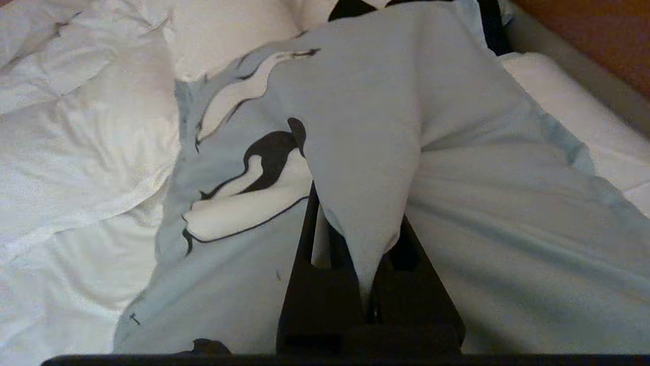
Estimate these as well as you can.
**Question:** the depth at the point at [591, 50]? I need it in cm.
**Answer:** Approx. 69.9 centimeters.

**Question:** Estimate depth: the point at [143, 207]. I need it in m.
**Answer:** Approx. 0.795 meters.

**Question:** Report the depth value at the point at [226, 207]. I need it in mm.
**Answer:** Approx. 157 millimeters.

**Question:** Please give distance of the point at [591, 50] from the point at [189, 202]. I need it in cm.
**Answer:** Approx. 87.7 centimeters.

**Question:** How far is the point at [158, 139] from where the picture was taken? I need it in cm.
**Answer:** Approx. 72.9 centimeters.

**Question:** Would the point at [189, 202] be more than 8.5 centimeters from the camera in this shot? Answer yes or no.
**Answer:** Yes.

